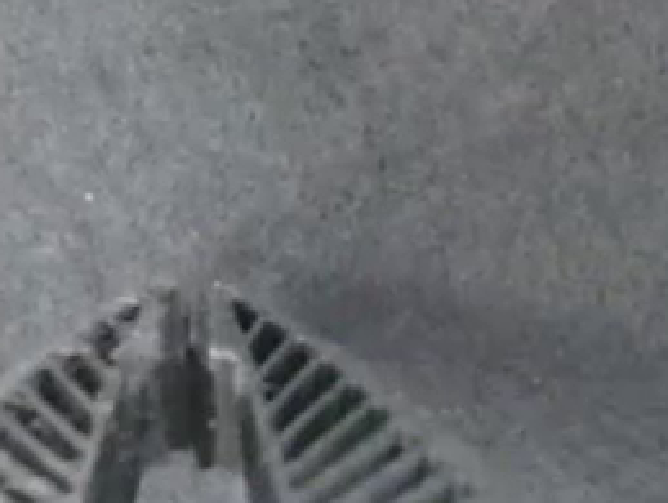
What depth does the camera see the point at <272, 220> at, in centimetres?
About 13.3 cm.
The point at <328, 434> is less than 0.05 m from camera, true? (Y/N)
N
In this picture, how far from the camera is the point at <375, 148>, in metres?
Roughly 0.131 m from the viewpoint.
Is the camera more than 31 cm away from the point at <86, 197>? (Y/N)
N
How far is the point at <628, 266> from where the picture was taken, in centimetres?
The depth is 12.9 cm.
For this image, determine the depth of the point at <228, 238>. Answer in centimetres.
13.4 cm, roughly.
